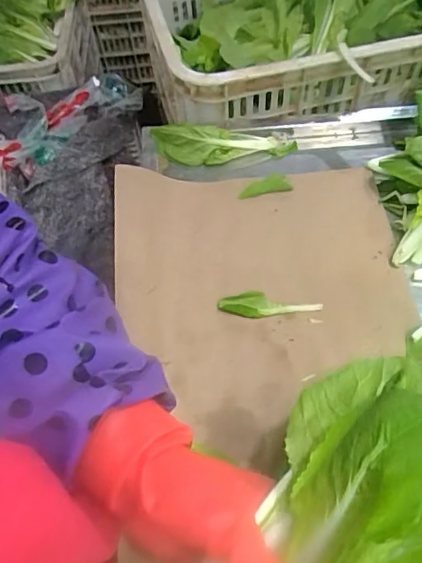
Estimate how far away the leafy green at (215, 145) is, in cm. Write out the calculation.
Opposite edges: (155, 145), (296, 145)
Real size ≈ 16.3 cm
Size in the image = 296 − 155 = 141 px
Focal length ≈ 520 px
Depth = focal length × real size ÷ size in the image = 520 × 16.3 ÷ 141 = 60.1 cm
